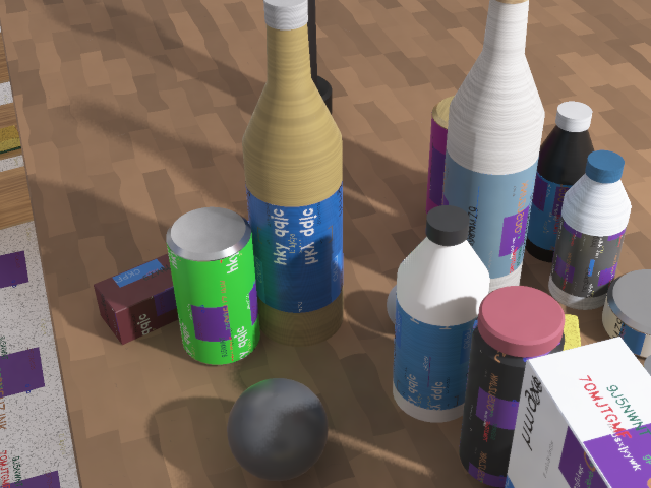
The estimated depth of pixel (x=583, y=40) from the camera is 123.1 centimeters.
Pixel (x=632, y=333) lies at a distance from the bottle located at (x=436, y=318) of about 20.8 centimeters.
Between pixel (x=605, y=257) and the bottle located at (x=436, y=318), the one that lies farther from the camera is pixel (x=605, y=257).
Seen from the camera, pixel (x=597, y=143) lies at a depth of 103.9 centimeters.
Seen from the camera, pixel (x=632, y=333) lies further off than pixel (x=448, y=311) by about 11.3 centimeters.
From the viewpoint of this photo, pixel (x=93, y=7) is 132.1 centimeters away.
